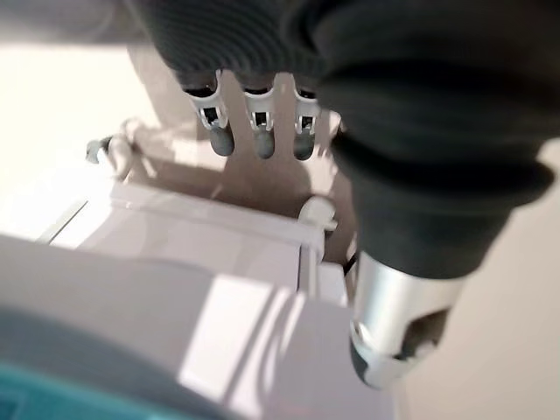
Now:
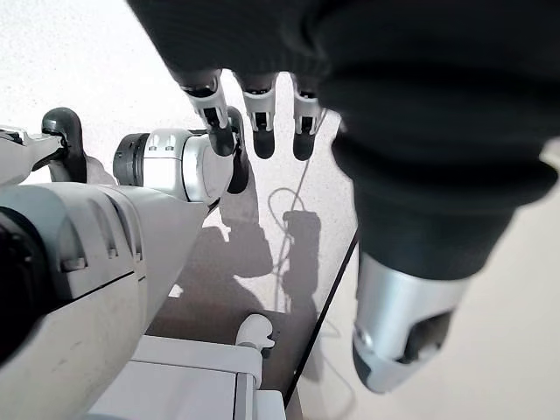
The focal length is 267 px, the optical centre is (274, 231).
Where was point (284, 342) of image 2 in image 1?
[347, 225]
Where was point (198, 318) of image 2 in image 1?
[260, 197]
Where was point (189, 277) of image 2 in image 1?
[251, 154]
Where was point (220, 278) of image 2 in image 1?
[282, 156]
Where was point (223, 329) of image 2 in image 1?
[284, 210]
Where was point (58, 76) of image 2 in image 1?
out of view
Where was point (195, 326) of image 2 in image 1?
[257, 206]
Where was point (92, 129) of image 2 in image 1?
out of view
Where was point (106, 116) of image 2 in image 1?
out of view
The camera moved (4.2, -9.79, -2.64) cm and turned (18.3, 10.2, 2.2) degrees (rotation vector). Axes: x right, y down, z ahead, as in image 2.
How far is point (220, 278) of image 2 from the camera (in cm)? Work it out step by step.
Same point in image 1: (282, 156)
Lens distortion: small
Without the rotation = (282, 156) rotated by (-18.3, -10.2, -2.2) degrees = (233, 244)
Disparity in y = 244 - 278 = -34 px
Pixels from centre = 244 - 231 = 13 px
Depth = (focal length * move down - pixels from centre * move ahead) / disparity = (267 * (-9.79) - 13 * (-2.64)) / (-34) = (-2613.93 - (-34.32)) / (-34) = -2579.61 / (-34) = 75.9 cm
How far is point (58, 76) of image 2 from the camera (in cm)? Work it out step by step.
Same point in image 1: out of view, so can't triangulate
Depth ≈ 58.7 cm
